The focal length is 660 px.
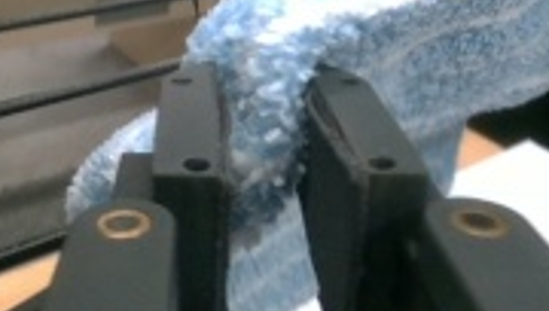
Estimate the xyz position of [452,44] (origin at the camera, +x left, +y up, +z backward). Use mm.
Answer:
(-34, 22, -133)

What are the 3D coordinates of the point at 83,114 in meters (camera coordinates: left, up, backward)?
(0.547, 0.117, -1.845)

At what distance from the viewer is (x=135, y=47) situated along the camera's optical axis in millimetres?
2107

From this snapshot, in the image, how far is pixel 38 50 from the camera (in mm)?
2131

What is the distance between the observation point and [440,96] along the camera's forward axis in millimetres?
131

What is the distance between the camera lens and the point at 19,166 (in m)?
1.604

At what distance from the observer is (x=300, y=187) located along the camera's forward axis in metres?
0.097

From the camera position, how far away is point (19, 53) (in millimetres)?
2084

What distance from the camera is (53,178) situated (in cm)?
158.3

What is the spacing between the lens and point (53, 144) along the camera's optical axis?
170.1cm

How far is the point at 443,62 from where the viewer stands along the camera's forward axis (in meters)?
0.130
